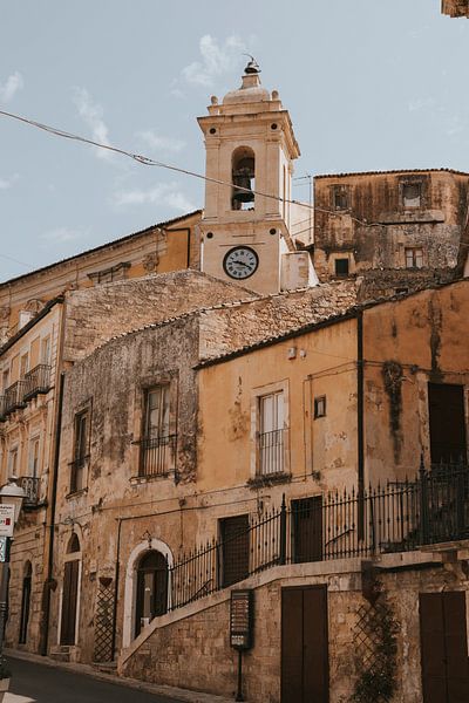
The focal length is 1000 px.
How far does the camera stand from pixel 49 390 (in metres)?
28.7

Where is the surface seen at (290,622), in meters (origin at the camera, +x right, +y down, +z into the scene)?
(0.88, 4.30, 15.83)

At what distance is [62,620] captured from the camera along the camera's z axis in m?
25.4

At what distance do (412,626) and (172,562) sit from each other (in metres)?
8.52

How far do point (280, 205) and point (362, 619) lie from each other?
2543 cm

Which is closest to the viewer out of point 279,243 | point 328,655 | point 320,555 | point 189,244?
point 328,655

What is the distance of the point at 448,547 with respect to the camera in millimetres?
13164

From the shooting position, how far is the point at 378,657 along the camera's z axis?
46.6 feet

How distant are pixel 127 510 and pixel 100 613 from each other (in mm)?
2425

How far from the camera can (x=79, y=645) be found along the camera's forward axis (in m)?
23.8

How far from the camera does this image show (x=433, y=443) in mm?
18594

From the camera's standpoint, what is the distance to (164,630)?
60.7 feet

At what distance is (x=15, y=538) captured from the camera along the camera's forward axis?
30.3 metres

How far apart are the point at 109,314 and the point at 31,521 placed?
20.9ft

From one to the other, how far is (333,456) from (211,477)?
12.5 ft

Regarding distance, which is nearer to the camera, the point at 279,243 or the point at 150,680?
the point at 150,680

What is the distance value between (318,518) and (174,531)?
4.38m

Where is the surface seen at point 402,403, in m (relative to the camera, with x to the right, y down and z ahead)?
(3.09, 0.96, 18.36)

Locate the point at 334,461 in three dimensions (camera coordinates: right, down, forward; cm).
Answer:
(183, 201, 1830)

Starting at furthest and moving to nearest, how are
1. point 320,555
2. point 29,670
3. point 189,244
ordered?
1. point 189,244
2. point 29,670
3. point 320,555

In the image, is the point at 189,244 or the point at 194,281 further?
the point at 189,244

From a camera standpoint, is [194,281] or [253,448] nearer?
[253,448]

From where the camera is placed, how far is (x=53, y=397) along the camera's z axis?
2839 centimetres
